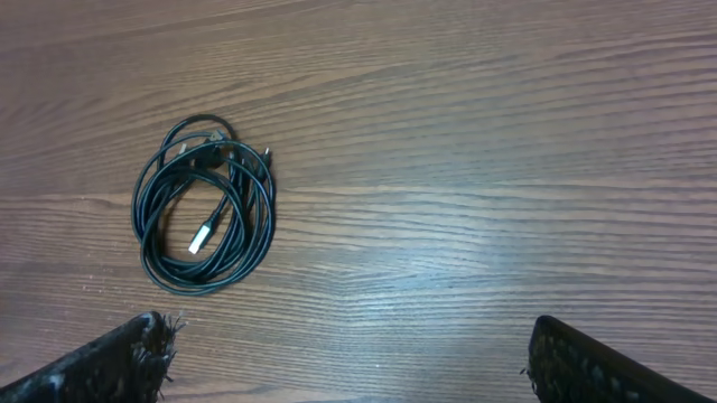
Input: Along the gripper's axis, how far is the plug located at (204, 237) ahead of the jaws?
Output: About 21.2 centimetres along the axis.
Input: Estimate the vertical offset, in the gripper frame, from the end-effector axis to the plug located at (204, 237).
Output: It's 9.7 centimetres down.
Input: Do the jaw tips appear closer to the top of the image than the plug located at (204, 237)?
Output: No.
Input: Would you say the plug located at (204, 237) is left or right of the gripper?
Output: From what I can see, left.
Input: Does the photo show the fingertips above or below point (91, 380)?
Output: In the photo, the fingertips are above point (91, 380).
